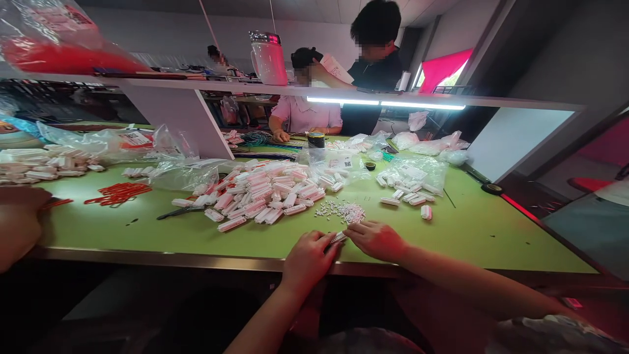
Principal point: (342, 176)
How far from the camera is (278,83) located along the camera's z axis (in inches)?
19.46

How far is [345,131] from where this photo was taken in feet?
3.854

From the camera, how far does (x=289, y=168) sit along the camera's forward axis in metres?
0.517

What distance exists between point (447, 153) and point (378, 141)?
13.34 inches

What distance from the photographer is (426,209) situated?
457 millimetres

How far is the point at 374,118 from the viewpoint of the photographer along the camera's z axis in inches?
46.71

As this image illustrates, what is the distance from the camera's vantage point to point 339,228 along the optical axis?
0.400m

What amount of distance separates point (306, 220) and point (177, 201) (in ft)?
1.193

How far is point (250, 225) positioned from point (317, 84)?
963mm

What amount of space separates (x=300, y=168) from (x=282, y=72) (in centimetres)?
39.1

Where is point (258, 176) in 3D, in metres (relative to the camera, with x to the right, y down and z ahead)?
(-0.238, 0.000, 0.453)

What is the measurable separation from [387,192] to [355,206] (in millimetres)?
149

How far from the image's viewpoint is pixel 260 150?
0.761 metres

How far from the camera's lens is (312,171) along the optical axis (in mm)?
561

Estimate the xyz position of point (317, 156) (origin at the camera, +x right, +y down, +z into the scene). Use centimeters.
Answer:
(-9.0, -9.4, 58.2)

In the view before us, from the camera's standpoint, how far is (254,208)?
41.5 cm

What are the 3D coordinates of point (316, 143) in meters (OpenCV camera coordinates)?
(-0.096, -0.165, 0.604)

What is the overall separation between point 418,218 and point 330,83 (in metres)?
0.964

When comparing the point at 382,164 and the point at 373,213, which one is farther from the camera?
the point at 382,164
